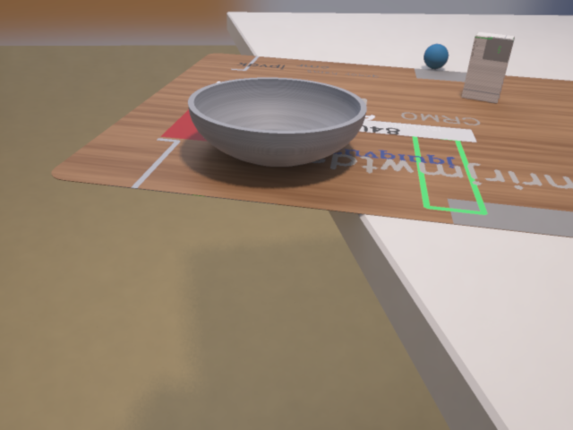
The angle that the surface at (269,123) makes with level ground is 32°.
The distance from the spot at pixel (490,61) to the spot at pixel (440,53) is 0.10m.
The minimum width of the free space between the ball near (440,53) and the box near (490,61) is 0.08m.
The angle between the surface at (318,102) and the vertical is 28°.
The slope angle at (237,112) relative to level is 45°.
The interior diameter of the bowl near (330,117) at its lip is 0.10m.
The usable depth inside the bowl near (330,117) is 0.03m.
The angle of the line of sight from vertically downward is 60°.
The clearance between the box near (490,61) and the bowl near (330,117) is 0.15m.
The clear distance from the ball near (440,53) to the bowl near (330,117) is 0.22m.
